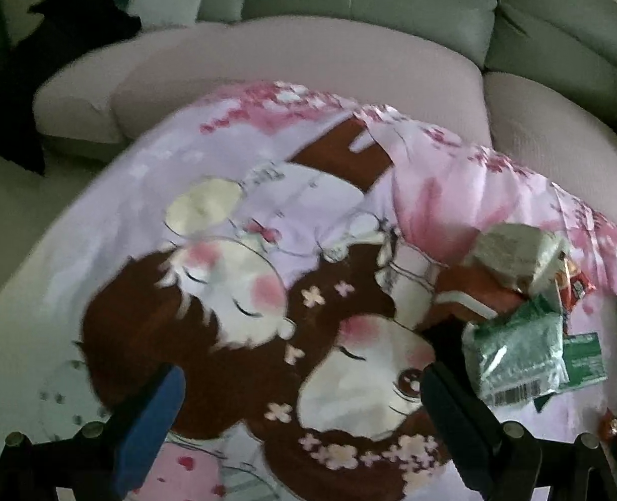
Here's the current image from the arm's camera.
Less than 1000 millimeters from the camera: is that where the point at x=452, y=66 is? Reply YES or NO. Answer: YES
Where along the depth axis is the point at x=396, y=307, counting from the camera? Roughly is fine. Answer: 200 millimeters
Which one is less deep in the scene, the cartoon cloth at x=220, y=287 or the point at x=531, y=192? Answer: The cartoon cloth at x=220, y=287
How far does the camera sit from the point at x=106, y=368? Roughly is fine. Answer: 158 millimeters
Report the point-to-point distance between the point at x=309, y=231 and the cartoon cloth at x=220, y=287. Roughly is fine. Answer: 75 millimeters
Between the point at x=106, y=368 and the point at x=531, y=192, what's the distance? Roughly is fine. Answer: 424 millimeters
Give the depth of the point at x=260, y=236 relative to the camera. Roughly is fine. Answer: 222 millimeters
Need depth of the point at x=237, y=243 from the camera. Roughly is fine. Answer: 219 millimeters
